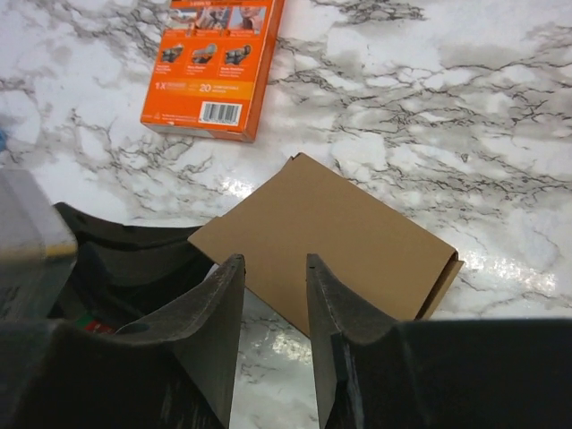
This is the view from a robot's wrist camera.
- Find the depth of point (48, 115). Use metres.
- 0.37 metres.
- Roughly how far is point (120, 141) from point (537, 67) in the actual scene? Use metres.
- 0.35 metres.
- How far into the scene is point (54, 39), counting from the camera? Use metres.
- 0.38 metres.
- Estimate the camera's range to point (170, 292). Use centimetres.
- 21 centimetres.
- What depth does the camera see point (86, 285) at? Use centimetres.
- 14 centimetres.
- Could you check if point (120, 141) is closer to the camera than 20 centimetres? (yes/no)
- No.
